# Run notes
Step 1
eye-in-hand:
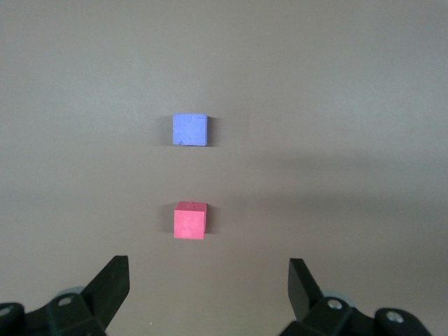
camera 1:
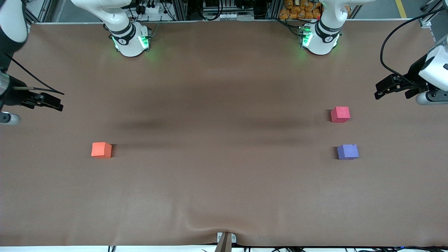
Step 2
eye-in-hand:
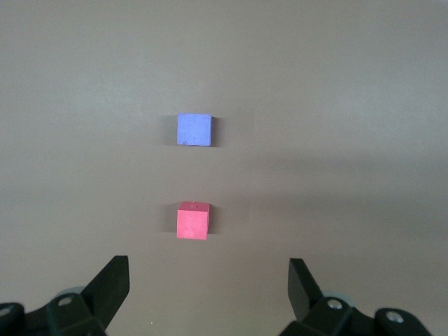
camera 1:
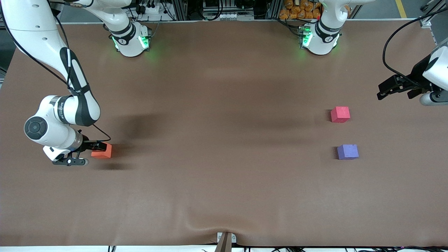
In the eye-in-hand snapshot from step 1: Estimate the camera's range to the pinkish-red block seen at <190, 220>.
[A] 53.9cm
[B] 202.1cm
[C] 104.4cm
[A]
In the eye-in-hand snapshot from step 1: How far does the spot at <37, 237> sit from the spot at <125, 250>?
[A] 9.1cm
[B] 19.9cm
[B]
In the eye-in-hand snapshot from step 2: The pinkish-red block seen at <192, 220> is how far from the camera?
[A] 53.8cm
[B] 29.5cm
[A]
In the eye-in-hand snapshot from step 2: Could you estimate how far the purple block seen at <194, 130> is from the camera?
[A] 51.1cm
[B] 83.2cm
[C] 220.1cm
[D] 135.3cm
[A]
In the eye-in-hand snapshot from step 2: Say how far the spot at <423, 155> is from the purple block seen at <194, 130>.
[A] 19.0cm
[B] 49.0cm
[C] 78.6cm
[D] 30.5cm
[B]
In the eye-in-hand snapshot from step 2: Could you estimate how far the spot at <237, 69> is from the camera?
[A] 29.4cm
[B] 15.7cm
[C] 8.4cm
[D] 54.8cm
[D]
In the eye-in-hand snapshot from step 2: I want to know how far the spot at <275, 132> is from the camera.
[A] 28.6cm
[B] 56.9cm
[B]
